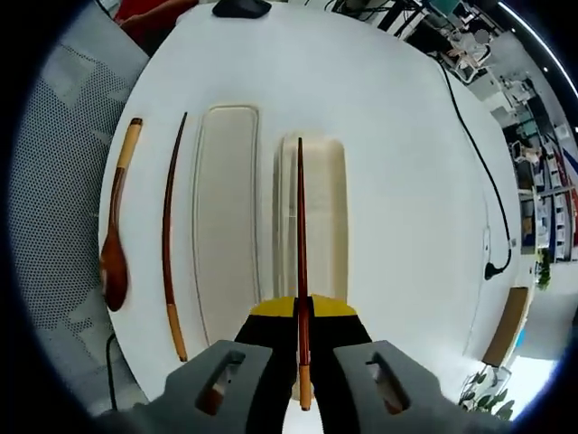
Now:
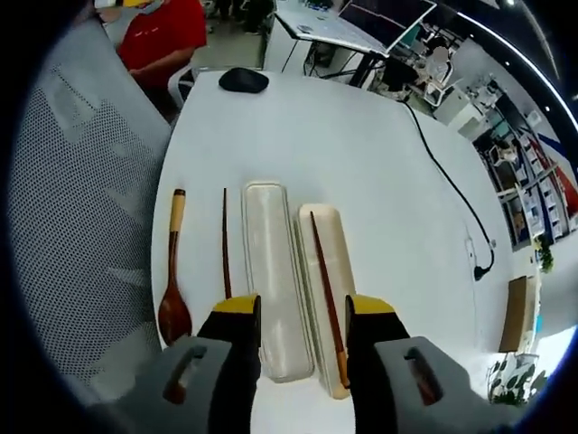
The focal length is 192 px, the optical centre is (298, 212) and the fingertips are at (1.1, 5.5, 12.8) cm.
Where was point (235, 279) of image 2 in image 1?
[177, 224]
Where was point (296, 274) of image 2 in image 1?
[254, 226]
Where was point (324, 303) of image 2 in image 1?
[296, 278]
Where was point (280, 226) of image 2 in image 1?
[243, 159]
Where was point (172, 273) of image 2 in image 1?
[112, 216]
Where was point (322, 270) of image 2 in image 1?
[299, 229]
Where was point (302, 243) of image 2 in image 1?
[281, 186]
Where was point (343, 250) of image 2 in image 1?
[341, 204]
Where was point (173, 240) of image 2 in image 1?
[118, 178]
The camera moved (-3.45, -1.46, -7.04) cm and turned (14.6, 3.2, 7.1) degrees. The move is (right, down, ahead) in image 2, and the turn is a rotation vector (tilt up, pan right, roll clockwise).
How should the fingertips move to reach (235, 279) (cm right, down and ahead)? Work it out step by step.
In image 1: (177, 224)
Lens distortion: too large to triangulate
Depth by eye ≈ 19.0 cm
Right of the camera ≈ -6.7 cm
Down from the camera ≈ 7.3 cm
Offset = (right, down, depth) − fingertips = (-6.7, 7.3, 19.0) − (1.1, 5.5, 12.8) = (-7.8, 1.8, 6.2) cm
Is that point where the fingertips would close? no
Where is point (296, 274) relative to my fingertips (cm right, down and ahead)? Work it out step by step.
In image 1: (254, 226)
Lens distortion: small
Without the rotation = (254, 226) rotated by (-14.6, -3.2, -7.1) degrees = (245, 284)
Shift in x = 245 − 296 = -51 px
Pixels from centre = 245 − 298 = -53 px
Depth = (focal length × move right − pixels from centre × move ahead) ÷ shift = (192 × (-3.45) − (-53) × (-7.04)) ÷ (-51) = (-662.4 − 373.12) ÷ (-51) = -1035.52 ÷ (-51) = 20.3 cm
Right of the camera ≈ -0.2 cm
Down from the camera ≈ 6.9 cm
Offset = (right, down, depth) − fingertips = (-0.2, 6.9, 20.3) − (1.1, 5.5, 12.8) = (-1.3, 1.4, 7.5) cm
Is that point where the fingertips would close? no
